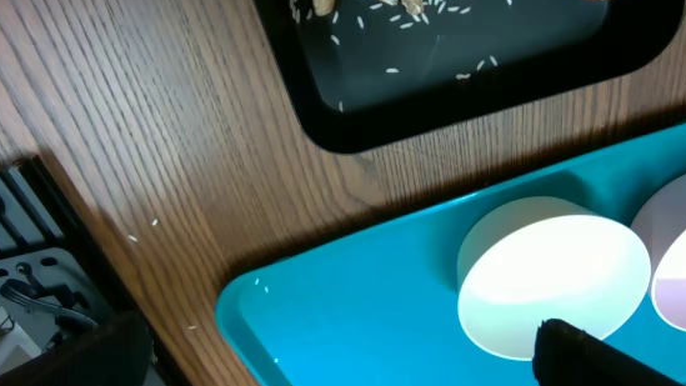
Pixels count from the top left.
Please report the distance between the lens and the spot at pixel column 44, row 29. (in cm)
21.8 cm.

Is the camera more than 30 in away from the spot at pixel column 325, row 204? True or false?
False.

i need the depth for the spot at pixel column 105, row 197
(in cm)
26.9 cm.

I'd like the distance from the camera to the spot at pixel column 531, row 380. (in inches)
14.6 in.

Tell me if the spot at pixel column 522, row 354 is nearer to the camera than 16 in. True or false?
True.

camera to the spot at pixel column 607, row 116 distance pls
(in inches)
9.9 in.

